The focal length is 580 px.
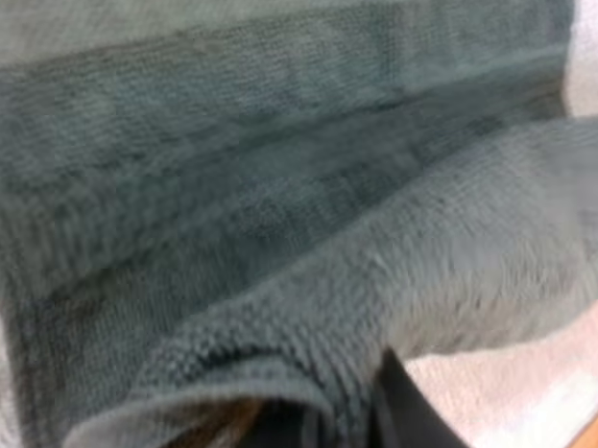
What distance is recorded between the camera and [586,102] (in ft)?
1.028

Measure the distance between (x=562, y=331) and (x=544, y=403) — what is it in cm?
4.3

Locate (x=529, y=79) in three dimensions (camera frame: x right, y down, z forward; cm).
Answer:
(7.1, -4.5, 18.1)

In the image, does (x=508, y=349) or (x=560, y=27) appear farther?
(x=508, y=349)

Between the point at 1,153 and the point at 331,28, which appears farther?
the point at 331,28

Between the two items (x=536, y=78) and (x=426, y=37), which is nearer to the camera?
(x=426, y=37)

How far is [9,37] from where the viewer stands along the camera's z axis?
87 mm

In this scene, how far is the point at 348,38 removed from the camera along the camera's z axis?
13.0 cm

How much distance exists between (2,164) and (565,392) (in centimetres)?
35.9

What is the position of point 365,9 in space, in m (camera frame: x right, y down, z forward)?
(0.015, -0.048, 0.133)

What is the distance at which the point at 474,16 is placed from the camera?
0.158m

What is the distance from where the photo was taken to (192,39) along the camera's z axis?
10.5 centimetres

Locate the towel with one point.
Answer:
[282,184]

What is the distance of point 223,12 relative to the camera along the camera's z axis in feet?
0.357

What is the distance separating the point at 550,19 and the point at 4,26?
0.159 m

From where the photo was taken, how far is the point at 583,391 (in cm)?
37.9

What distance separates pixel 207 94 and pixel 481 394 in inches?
9.16

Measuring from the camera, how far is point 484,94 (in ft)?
0.545
